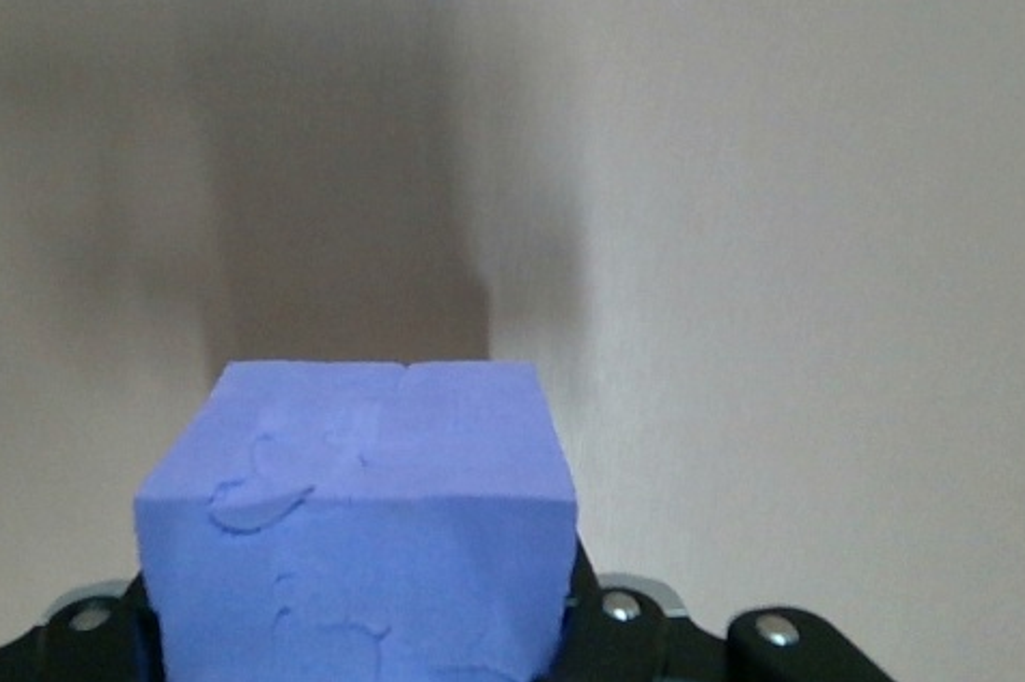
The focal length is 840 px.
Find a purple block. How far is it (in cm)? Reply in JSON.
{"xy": [358, 528], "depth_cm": 11.1}
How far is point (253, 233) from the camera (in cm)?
20.6
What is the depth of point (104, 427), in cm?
20.9
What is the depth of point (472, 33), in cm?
20.3
